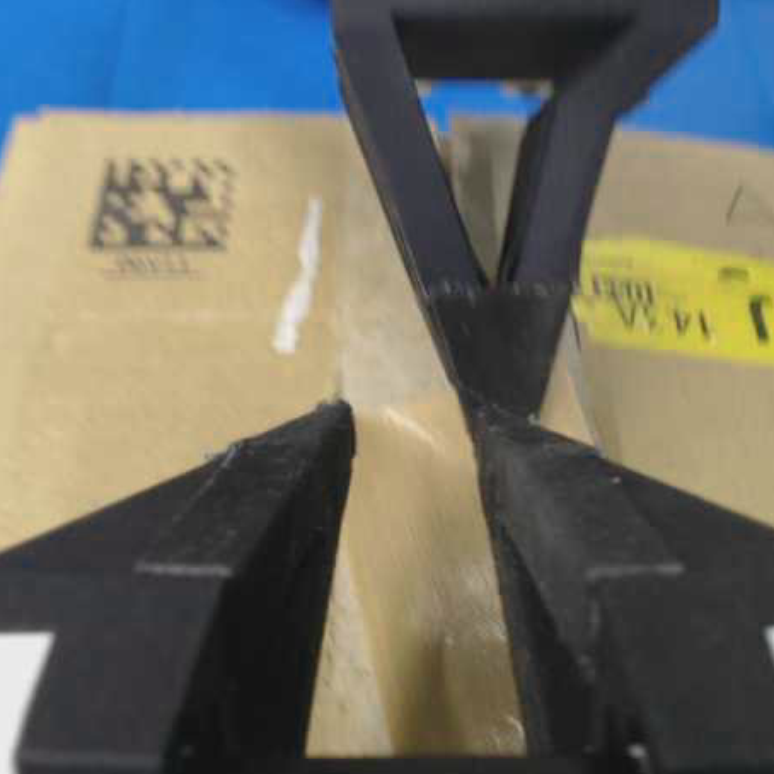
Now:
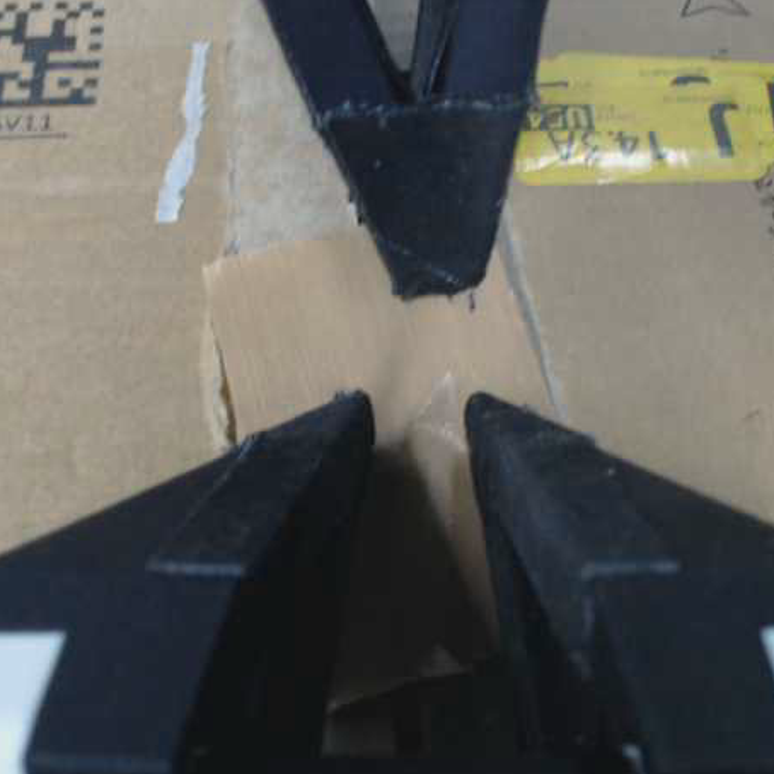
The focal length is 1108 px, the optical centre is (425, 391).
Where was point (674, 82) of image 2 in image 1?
[719, 272]
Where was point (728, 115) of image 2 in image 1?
[764, 306]
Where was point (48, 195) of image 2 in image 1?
[183, 324]
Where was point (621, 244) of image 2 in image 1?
[673, 411]
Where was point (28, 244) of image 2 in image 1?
[164, 365]
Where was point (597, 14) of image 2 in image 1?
[654, 213]
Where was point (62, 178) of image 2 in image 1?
[195, 310]
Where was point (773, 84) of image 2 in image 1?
out of view
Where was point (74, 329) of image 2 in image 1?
[202, 442]
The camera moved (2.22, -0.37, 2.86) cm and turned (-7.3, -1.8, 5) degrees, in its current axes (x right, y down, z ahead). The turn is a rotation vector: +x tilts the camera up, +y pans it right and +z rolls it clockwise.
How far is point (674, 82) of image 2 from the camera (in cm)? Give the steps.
Same point in image 1: (719, 272)
Lens distortion: small
Corrected for the turn = (719, 272) rotated by (7.3, 1.8, -5) degrees = (746, 97)
Disparity in x = 746 - 674 = 72 px
Pixels from centre = 746 - 425 = 321 px
Depth = (focal length * move right - pixels from centre * move ahead) / disparity = (1108 * 2.22 - 321 * 2.86) / 72 = (2459.76 - 918.06) / 72 = 1541.7 / 72 = 21.4 cm
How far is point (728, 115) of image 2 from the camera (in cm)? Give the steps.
Same point in image 1: (764, 306)
Lens distortion: small
Corrected for the turn = (764, 306) rotated by (7.3, 1.8, -5) degrees = (794, 128)
Disparity in x = 794 - 728 = 66 px
Pixels from centre = 794 - 425 = 369 px
Depth = (focal length * move right - pixels from centre * move ahead) / disparity = (1108 * 2.22 - 369 * 2.86) / 66 = (2459.76 - 1055.34) / 66 = 1404.42 / 66 = 21.3 cm
